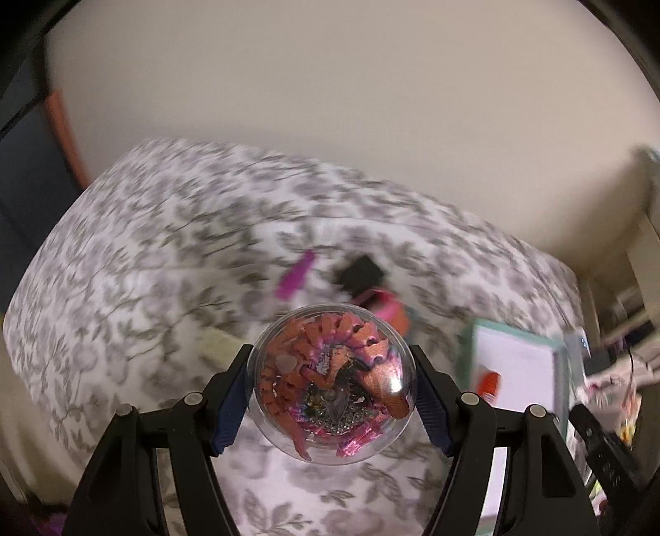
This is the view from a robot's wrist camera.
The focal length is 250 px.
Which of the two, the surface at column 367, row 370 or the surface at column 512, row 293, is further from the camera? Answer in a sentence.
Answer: That would be the surface at column 512, row 293.
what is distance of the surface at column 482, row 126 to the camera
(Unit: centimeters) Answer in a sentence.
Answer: I'd say 32.2 cm.
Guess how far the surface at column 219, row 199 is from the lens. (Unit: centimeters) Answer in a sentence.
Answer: I'd estimate 40.2 cm.
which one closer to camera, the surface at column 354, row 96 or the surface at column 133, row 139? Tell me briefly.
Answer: Should be the surface at column 354, row 96.
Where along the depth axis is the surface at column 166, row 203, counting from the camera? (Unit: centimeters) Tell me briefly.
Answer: Maybe 39.0 cm.
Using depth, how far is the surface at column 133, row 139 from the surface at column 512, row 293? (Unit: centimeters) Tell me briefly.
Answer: 112.3 cm
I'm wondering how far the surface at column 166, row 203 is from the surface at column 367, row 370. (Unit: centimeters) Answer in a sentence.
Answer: They're about 47.8 cm apart.
